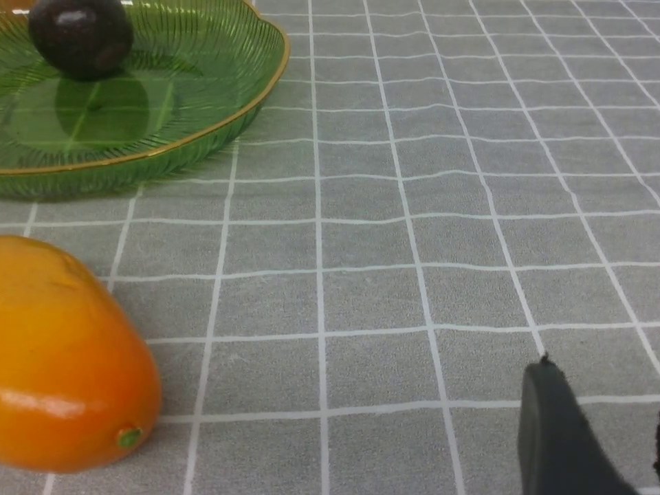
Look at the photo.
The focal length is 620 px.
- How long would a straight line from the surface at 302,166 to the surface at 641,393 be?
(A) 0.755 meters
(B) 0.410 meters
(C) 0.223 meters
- (C) 0.223 meters
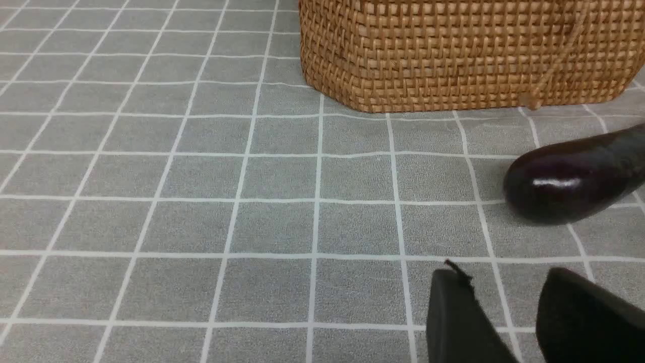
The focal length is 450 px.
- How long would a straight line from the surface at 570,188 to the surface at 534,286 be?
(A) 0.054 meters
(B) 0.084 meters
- (A) 0.054 meters
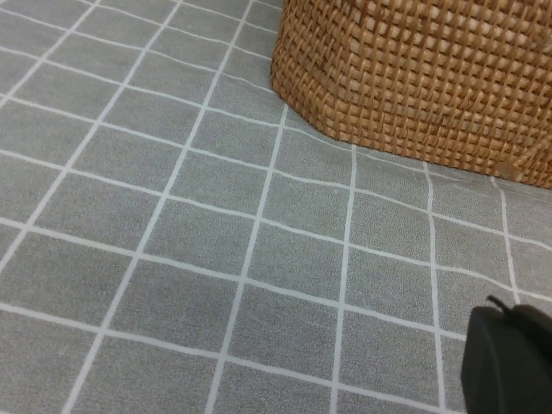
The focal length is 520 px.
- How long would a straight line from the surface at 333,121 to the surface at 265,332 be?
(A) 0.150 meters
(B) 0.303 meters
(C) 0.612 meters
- (A) 0.150 meters
